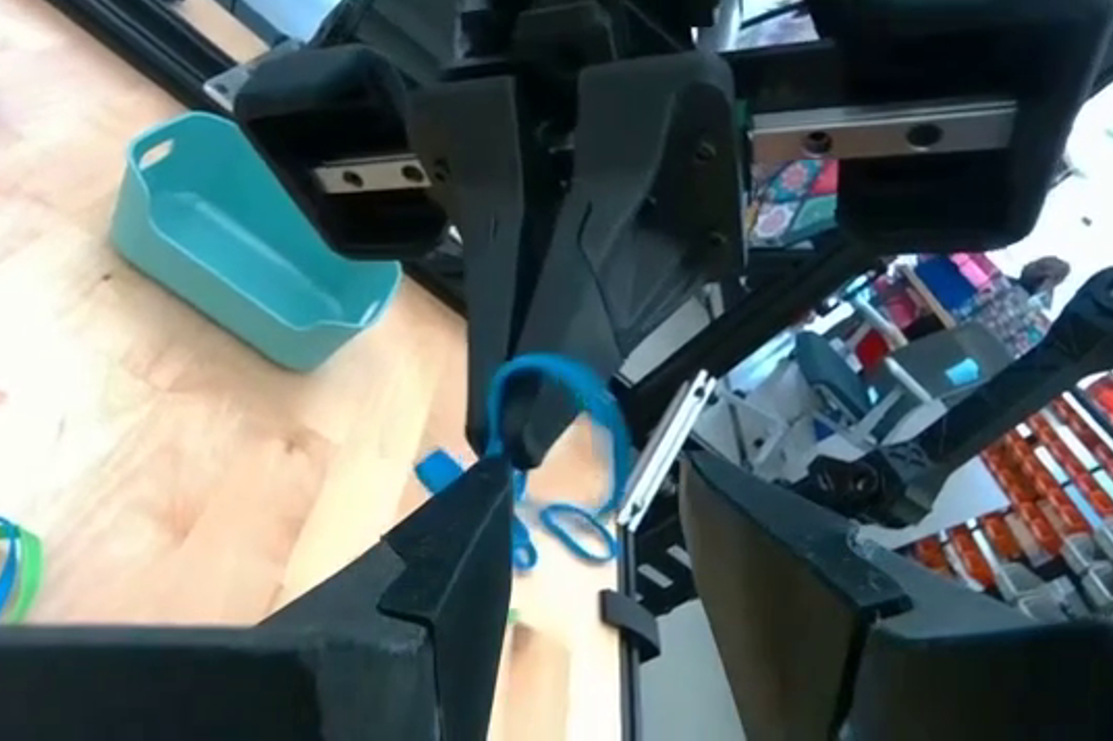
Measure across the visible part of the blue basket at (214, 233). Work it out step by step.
Physical span ≈ 14.7 cm
Opposite edges: (129, 147), (349, 337)
Span in the image = √((349 − 129)² + (337 − 147)²) = 291 px
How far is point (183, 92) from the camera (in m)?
0.486
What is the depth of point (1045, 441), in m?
3.116
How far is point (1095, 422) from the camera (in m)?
3.042
